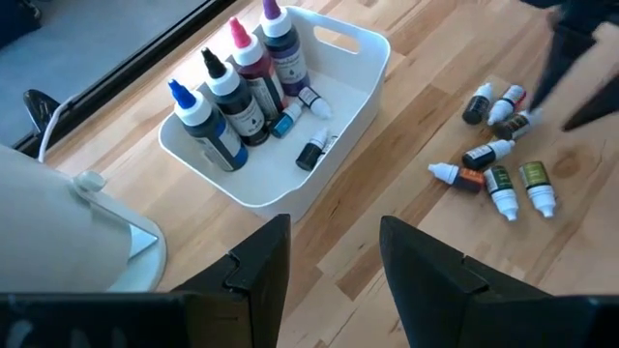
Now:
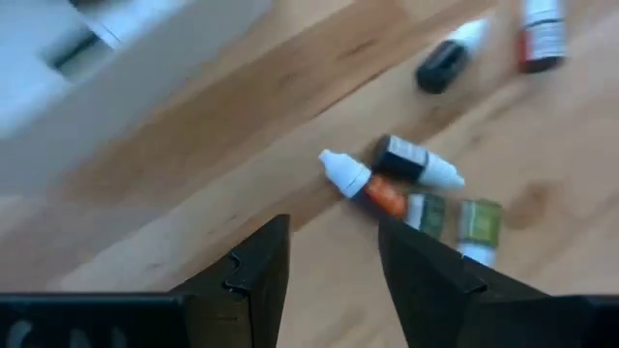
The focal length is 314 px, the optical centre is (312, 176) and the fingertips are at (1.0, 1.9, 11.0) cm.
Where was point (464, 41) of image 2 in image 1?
[483, 94]
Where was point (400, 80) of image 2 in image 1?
[456, 123]
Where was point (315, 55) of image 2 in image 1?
[406, 125]
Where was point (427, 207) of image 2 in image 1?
[495, 174]
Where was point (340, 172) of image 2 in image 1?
[442, 172]
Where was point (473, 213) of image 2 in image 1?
[525, 170]
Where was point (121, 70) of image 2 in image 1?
[327, 159]
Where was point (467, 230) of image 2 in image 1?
[527, 180]
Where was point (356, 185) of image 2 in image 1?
[452, 176]
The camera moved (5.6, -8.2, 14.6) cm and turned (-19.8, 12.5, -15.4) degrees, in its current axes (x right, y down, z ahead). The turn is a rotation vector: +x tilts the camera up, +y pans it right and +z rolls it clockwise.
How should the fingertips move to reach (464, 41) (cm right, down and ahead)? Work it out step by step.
Match in image 1: (483, 94)
Lens distortion: small, but the shift is too small to rely on once the turn is undone
Depth ~ 17.1 cm
Right of the camera ~ 8.4 cm
Down from the camera ~ -7.5 cm
Offset = (right, down, depth) - fingertips = (8.4, -7.5, 17.1) - (1.0, 1.9, 11.0) = (7.4, -9.4, 6.1) cm
Between the fingers? no
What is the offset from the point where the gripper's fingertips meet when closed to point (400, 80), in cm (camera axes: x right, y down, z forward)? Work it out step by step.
Match in image 1: (456, 123)
Lens distortion: small
Without the rotation = (456, 123) rotated by (19.8, -12.5, 15.4) degrees = (413, 44)
Shift in y = 44 - 80 = -36 px
Pixels from centre = 44 - 176 = -132 px
Depth = (focal length * move down - pixels from centre * move ahead) / shift = (314 * (-8.2) - (-132) * 14.6) / (-36) = (-2574.8 - (-1927.2)) / (-36) = -647.6 / (-36) = 18.0 cm
Right of the camera = (x - centre x) * depth / focal length = (400 - 312) * 18.0 / 314 = 5.0 cm
Down from the camera = (y - centre y) * depth / focal length = (80 - 176) * 18.0 / 314 = -5.5 cm
Offset = (right, down, depth) - fingertips = (5.0, -5.5, 18.0) - (1.0, 1.9, 11.0) = (4.0, -7.4, 7.0) cm
Between the fingers? no
